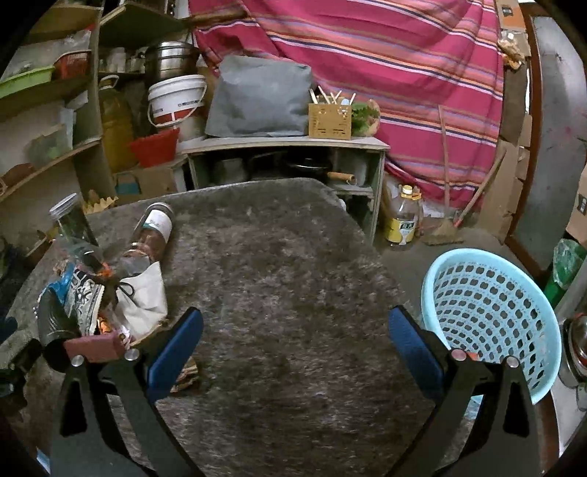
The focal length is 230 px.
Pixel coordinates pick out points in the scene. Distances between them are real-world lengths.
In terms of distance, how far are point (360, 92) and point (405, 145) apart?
0.391m

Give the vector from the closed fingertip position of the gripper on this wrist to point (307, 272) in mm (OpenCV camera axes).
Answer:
(14, -1, 131)

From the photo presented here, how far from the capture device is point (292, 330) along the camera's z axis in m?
0.196

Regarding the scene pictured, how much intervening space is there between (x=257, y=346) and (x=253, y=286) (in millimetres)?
78

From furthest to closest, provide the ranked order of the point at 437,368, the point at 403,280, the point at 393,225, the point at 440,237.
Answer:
the point at 440,237 → the point at 393,225 → the point at 403,280 → the point at 437,368

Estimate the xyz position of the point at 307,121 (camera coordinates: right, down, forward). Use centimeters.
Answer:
(5.0, -44.6, 75.9)

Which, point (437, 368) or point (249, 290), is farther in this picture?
point (249, 290)

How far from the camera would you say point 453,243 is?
3.689ft

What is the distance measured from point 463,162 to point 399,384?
1.469 meters

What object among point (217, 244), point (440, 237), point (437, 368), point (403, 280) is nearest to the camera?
point (437, 368)

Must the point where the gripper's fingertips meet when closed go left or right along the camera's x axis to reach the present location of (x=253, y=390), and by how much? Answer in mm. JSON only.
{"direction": "left", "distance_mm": 33}

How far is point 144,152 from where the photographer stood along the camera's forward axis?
0.703m

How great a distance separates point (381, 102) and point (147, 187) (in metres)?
1.157

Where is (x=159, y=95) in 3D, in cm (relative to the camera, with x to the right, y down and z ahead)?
(-61.6, -66.3, 73.3)

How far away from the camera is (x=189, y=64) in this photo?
2.446 feet

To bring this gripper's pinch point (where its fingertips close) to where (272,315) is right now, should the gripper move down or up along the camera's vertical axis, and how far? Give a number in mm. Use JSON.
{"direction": "down", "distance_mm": 36}

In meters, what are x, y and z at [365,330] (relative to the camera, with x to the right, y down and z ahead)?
(0.065, 0.081, 0.187)

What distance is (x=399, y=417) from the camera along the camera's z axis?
0.116 meters

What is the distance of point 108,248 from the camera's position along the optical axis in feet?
1.036

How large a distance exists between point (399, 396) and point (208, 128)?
1121 millimetres

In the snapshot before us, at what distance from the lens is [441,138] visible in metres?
1.018

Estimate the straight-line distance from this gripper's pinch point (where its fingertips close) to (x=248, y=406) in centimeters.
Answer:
9.6

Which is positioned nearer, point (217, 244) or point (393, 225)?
point (217, 244)

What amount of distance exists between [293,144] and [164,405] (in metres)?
0.766

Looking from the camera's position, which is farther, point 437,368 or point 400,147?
point 400,147

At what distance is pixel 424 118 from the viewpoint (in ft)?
3.229

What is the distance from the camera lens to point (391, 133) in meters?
1.046
